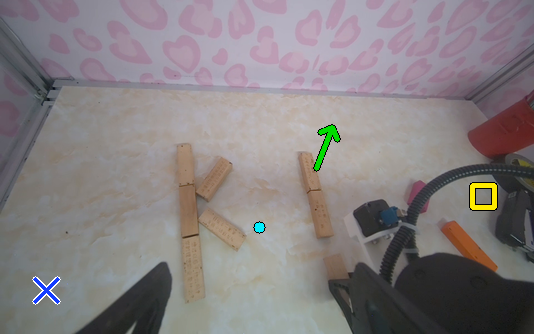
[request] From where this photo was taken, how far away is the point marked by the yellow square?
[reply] 41.7 cm
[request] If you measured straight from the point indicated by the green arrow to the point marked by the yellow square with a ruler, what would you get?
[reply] 36.0 cm
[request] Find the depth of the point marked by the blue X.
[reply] 23.0 cm
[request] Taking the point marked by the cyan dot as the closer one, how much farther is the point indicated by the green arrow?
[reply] 13.4 cm
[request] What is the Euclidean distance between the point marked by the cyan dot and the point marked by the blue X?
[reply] 27.9 cm
